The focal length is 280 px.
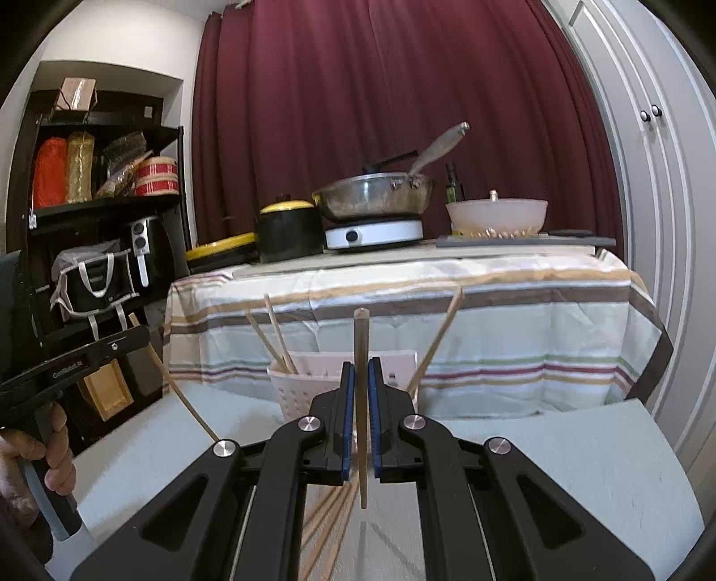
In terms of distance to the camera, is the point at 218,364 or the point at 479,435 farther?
the point at 218,364

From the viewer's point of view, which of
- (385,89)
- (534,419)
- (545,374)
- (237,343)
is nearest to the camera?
(534,419)

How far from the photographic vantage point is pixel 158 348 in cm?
81.6

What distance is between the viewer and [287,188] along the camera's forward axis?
3.453ft

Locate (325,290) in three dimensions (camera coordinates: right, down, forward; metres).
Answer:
(-0.067, -0.022, 0.528)

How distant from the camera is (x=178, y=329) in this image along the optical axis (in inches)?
29.46

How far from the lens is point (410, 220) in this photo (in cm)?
61.4

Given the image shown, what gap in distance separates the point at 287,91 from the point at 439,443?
1344 mm

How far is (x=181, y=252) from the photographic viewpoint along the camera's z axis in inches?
39.59

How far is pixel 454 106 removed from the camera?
758 mm

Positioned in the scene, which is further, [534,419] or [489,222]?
[489,222]

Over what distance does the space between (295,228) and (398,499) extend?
682 millimetres

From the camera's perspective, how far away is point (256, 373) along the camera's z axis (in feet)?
2.120

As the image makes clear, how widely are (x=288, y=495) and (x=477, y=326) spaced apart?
1.445 feet

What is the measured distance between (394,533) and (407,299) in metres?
0.360

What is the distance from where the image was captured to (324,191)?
60.2cm

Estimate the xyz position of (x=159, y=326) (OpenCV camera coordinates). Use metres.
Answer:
(-0.802, 0.100, 0.874)

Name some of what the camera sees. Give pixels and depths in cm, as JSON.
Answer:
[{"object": "white perforated holder", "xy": [304, 380], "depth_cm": 30.7}, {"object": "pale bowl", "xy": [497, 217], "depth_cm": 44.9}, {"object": "steel pan", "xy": [376, 197], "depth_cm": 55.7}, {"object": "striped tablecloth", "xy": [492, 313], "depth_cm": 41.9}, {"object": "yellow lid", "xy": [288, 206], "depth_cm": 71.2}]
